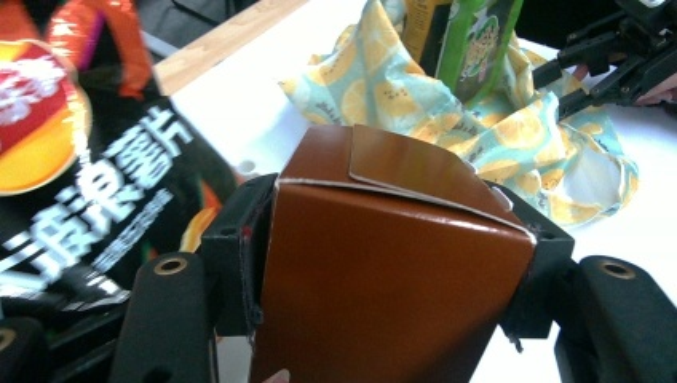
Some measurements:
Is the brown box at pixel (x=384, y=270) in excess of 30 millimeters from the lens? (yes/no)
yes
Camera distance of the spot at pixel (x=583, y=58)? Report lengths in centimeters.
36.0 centimeters
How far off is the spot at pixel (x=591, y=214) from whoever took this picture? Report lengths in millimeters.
284 millimeters
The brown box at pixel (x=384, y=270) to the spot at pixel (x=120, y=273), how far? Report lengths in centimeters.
11.6 centimeters
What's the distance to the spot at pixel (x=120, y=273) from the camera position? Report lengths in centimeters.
13.7 centimeters
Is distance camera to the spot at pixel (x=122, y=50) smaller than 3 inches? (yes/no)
no
